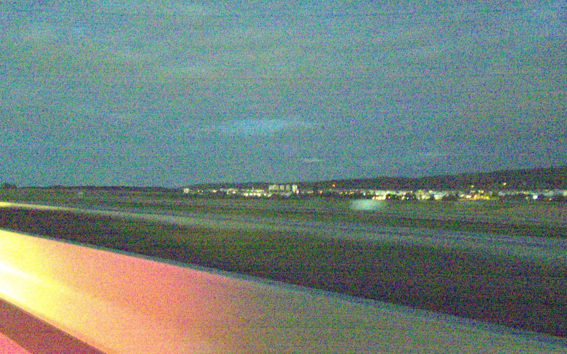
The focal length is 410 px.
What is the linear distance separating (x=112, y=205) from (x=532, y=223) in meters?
35.6

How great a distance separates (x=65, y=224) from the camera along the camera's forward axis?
27.5 ft

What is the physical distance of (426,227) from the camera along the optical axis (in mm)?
21104

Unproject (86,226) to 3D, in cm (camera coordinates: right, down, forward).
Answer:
(-394, 96, 793)

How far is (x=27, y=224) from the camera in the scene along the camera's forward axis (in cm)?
783

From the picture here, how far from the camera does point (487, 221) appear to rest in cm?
1961

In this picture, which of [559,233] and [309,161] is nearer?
[559,233]

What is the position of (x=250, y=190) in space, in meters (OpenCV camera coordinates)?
(-0.36, 0.14, 4.41)

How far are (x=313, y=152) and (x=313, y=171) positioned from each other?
135 centimetres

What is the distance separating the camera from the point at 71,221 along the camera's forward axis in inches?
367

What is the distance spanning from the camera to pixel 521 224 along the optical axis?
18779mm

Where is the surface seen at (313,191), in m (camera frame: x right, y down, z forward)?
(2.06, 0.96, 28.87)

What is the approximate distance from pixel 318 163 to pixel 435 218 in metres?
9.78

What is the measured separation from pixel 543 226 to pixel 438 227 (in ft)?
14.2

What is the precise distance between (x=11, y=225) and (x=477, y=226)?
18.8 metres

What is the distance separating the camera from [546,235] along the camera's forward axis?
18037mm

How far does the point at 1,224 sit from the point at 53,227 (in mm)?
1272

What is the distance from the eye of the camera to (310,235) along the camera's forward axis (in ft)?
48.6

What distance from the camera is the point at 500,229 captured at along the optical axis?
1914cm
